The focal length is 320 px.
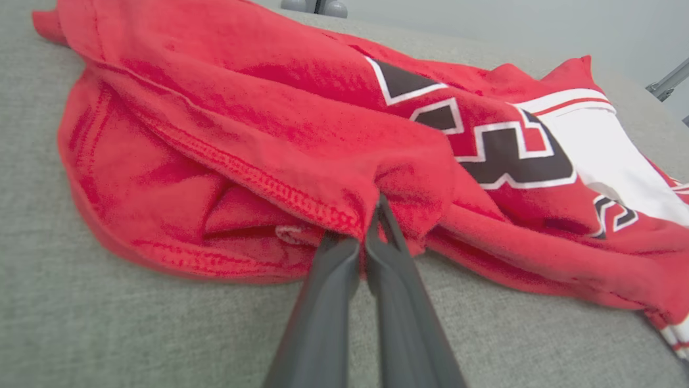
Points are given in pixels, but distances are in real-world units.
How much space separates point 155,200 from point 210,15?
0.342 feet

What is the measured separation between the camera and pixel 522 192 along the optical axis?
0.438 feet

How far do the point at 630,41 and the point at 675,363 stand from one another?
0.902 meters

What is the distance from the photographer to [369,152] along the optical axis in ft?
0.390

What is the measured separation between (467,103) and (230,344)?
0.417 feet

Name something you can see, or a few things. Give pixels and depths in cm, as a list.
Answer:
- red cloth (365, 210): 9.2 cm

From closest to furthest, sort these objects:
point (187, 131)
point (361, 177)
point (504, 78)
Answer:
point (361, 177) → point (187, 131) → point (504, 78)

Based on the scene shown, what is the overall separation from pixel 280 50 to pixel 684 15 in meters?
1.048

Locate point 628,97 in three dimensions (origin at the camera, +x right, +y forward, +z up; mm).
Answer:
(312, 319, 106)

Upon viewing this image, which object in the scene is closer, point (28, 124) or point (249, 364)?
point (249, 364)

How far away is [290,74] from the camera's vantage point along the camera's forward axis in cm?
14.5

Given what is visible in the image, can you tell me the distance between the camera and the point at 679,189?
215 millimetres

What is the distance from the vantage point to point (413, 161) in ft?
0.362

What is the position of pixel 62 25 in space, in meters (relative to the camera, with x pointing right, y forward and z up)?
(-0.135, 0.155, 0.080)

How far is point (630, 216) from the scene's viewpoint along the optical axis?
161 mm

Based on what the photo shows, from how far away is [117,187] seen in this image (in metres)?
0.119

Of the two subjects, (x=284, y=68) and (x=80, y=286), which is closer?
(x=80, y=286)

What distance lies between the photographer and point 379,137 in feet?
0.409
